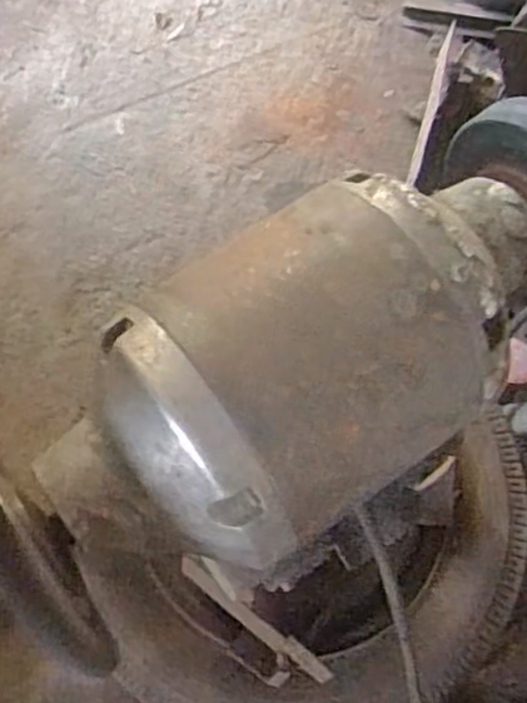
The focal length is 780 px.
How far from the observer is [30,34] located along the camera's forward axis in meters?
1.21

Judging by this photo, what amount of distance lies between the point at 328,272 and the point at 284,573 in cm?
25.5

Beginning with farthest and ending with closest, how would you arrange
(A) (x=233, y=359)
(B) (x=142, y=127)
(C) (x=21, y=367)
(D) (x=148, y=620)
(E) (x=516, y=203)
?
1. (B) (x=142, y=127)
2. (C) (x=21, y=367)
3. (D) (x=148, y=620)
4. (E) (x=516, y=203)
5. (A) (x=233, y=359)

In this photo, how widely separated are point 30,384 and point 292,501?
0.72 meters

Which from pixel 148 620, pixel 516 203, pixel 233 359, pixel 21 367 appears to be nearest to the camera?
pixel 233 359

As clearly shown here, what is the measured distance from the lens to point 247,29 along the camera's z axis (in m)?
1.22

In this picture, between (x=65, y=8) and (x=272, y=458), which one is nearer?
(x=272, y=458)

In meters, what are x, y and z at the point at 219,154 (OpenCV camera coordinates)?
(-0.063, -0.282, 1.138)

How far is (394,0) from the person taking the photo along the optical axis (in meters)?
1.24

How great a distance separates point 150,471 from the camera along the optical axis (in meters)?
0.36

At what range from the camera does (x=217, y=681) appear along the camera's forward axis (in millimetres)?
759

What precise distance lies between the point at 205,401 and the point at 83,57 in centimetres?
100.0

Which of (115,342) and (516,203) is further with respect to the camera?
(516,203)

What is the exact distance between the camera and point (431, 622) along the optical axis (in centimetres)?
79.1

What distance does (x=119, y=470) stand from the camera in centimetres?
37.0

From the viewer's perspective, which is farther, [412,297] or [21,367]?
[21,367]

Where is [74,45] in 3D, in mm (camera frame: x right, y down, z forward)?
(-287, -463, 1206)

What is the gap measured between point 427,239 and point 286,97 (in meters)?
0.85

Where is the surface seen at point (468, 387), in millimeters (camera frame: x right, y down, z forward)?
(103, 18, 392)

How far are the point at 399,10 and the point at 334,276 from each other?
39.27 inches

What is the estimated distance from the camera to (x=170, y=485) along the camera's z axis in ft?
1.19

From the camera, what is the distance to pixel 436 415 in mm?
386

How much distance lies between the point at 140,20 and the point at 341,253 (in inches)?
38.87
